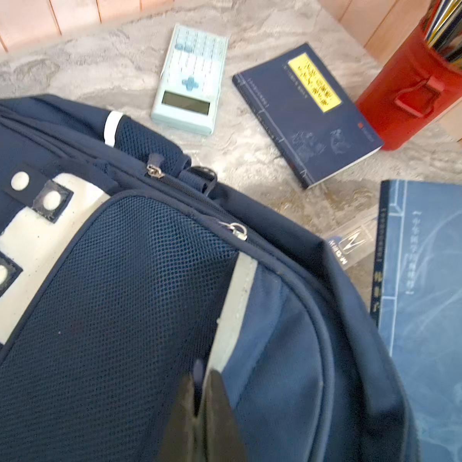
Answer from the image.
[request] Taking x as the pixel column, increasing rightward, which object would argmax over x return: the big book at (457, 299) or the small book at (305, 116)?
[reply] The big book.
[request] If you scatter-plot the objects' pixel coordinates on matplotlib's default y-up axes without inverting them, which of the big book at (457, 299) or the small book at (305, 116) is plotted higher?
[reply] The big book.
[request] If the calculator were pushed straight away from the big book at (457, 299), which way would it move from the camera's view, right or left?
[reply] Left.
[request] Were this image turned on its side counterclockwise, would the small book at (305, 116) be shown above or below the calculator?
[reply] Above.
[request] Discarding the one that sits lower in the picture, which of the big book at (457, 299) or the calculator is kept?
[reply] The calculator.
